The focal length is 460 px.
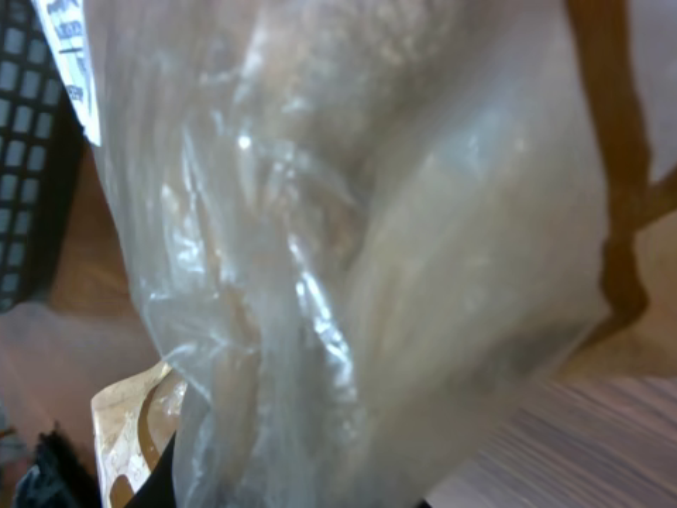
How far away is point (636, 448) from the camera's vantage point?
0.229 metres

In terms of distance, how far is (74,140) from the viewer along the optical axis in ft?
1.632

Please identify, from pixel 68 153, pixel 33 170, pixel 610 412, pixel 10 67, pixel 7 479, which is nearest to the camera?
pixel 610 412

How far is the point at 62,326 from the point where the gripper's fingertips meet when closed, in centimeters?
51.8

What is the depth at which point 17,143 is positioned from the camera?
0.440 metres

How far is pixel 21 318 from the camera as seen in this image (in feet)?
1.841

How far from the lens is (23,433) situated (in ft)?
1.755

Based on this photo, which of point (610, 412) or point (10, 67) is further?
point (10, 67)

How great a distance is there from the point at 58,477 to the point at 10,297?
0.207 metres

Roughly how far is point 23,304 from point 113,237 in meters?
0.218

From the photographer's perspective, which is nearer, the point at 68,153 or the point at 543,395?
the point at 543,395

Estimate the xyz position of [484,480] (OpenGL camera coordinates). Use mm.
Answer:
(80, -125, -261)

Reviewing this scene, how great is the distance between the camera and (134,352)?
430mm

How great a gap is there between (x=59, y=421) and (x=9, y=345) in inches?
6.51

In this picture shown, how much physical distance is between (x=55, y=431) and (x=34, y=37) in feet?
1.407

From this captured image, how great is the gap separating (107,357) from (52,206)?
0.630ft

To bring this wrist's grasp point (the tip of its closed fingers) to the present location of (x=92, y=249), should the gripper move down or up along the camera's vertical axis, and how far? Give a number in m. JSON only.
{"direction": "up", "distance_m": 0.040}

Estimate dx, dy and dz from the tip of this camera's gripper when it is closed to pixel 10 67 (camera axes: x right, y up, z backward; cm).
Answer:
(-31.1, 21.8, -31.9)

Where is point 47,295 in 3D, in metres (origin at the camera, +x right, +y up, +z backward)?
(-0.360, -0.052, -0.530)

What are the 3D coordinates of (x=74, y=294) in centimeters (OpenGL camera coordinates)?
(-30.4, -4.6, -49.7)

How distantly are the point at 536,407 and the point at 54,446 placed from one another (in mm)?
508

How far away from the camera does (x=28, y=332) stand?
0.546 meters

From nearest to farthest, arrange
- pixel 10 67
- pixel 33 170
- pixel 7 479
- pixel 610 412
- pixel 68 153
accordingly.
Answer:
pixel 610 412 → pixel 10 67 → pixel 33 170 → pixel 68 153 → pixel 7 479

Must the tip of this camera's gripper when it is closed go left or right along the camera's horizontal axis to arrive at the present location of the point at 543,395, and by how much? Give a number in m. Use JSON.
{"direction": "right", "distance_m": 0.116}

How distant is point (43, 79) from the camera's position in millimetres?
444

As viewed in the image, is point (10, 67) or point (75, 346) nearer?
point (10, 67)

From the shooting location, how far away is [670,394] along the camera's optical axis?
22.5cm
